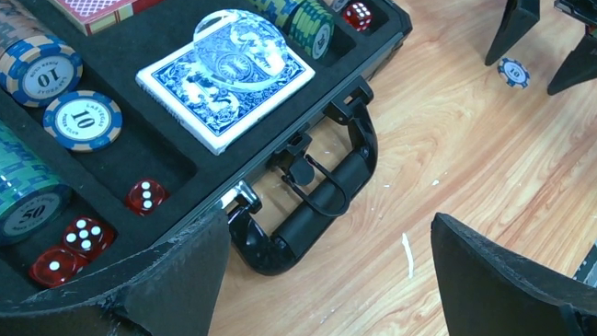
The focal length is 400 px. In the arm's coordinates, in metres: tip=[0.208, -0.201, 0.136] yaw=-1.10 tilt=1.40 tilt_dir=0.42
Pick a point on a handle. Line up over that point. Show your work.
Handle: pixel (270, 253)
Going straight down, the gripper lands at: (275, 291)
Error right in the image ≈ -0.008 m
Error up in the image ≈ 0.017 m
Image right, in the arm's axes = (cos(yaw), sin(yaw)) = (cos(-1.10), sin(-1.10)) = (0.454, -0.891)
Image up, in the arm's axes = (-sin(yaw), cos(yaw)) = (0.891, 0.454)
Move = error right × image right + error up × image up = -0.008 × (0.454, -0.891) + 0.017 × (0.891, 0.454) = (0.012, 0.015) m
Target = tip + move = (0.208, -0.201) + (0.012, 0.015) = (0.220, -0.186) m
Distance to move = √(0.012² + 0.015²) = 0.019 m
Lined up before the move (within 0.02 m)? 0.019 < 0.02, so yes
